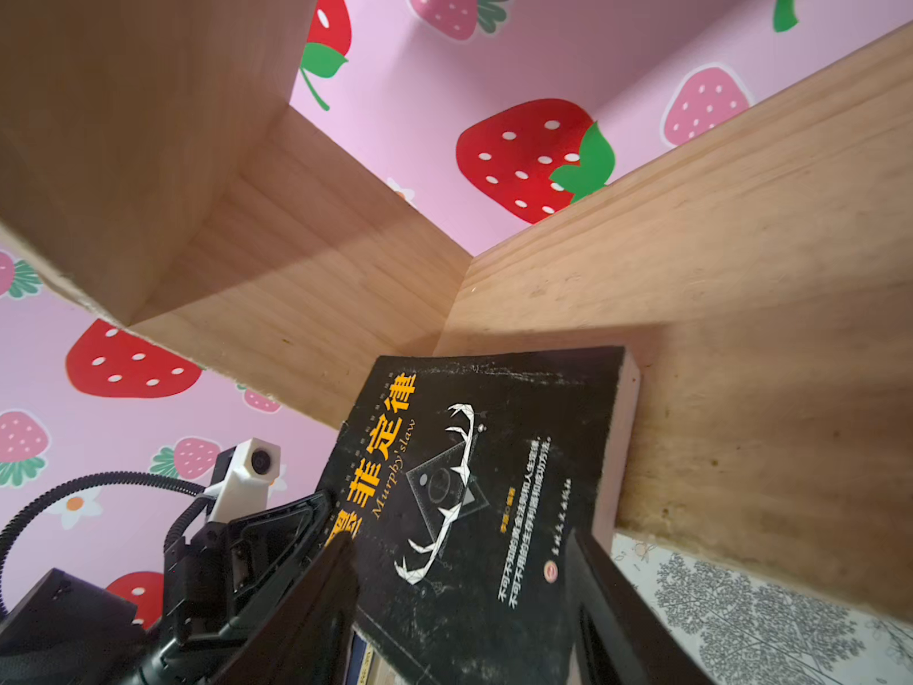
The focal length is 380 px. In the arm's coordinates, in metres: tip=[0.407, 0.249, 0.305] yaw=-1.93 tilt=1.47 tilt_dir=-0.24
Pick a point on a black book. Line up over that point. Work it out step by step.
Black book: pixel (483, 486)
Spot straight below the gripper: (629, 634)
Error right in the picture ≈ -0.035 m
Error up in the picture ≈ 0.056 m
Picture right, in the arm's axes = (cos(yaw), sin(yaw)) = (cos(-1.93), sin(-1.93)) = (-0.352, -0.936)
Picture up, in the arm's axes = (-sin(yaw), cos(yaw)) = (0.936, -0.352)
Move = error right · picture right + error up · picture up = -0.035 · (-0.352, -0.936) + 0.056 · (0.936, -0.352) = (0.065, 0.013) m
Goal = tip + move = (0.407, 0.249) + (0.065, 0.013) = (0.472, 0.262) m
Length of the move = √(0.065² + 0.013²) = 0.066 m
Already lined up (within 0.02 m)? 0.066 ≥ 0.02, so no
